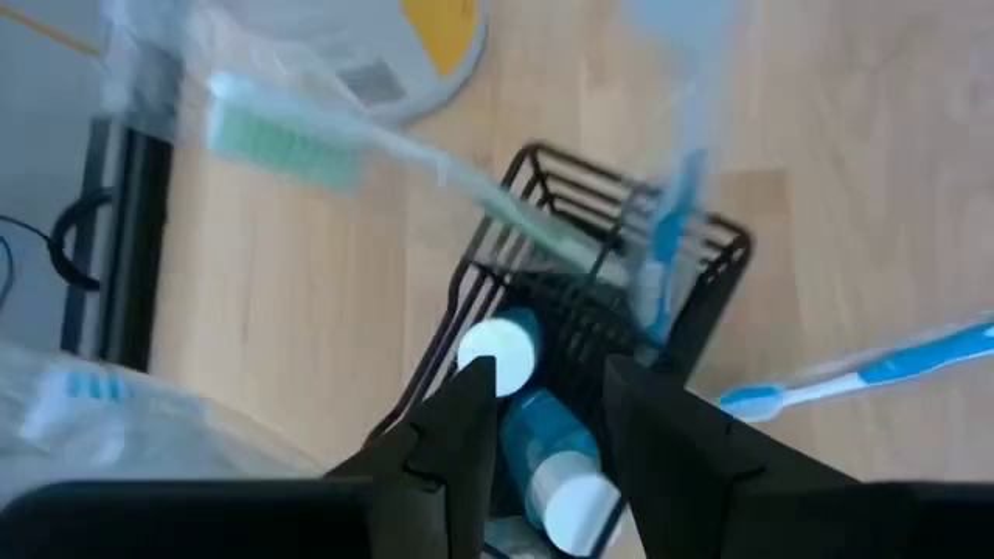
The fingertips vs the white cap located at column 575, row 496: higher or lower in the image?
The fingertips are higher in the image.

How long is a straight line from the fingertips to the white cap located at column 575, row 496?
The white cap located at column 575, row 496 is 1.9 in away.

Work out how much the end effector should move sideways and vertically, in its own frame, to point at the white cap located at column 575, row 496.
To line the gripper up with the white cap located at column 575, row 496 in its own frame, it should move 0.4 in right and 1.8 in down.

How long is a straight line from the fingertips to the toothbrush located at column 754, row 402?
The toothbrush located at column 754, row 402 is 5.5 in away.

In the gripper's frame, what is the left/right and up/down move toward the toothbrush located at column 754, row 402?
It's 3.7 in right and 2.4 in down in the gripper's frame.

